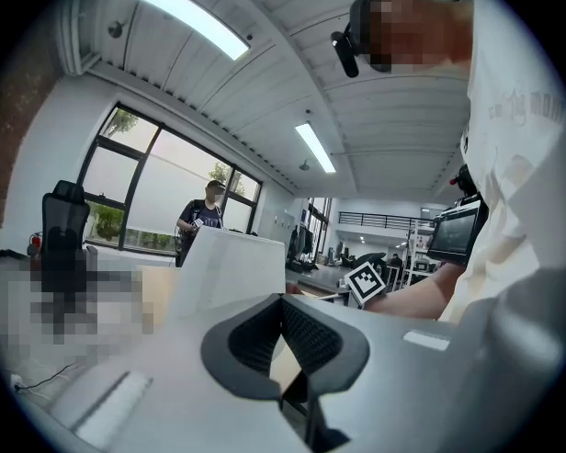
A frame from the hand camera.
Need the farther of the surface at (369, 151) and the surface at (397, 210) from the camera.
The surface at (397, 210)
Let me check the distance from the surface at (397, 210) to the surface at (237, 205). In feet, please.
15.0ft
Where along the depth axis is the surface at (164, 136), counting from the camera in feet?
5.4ft
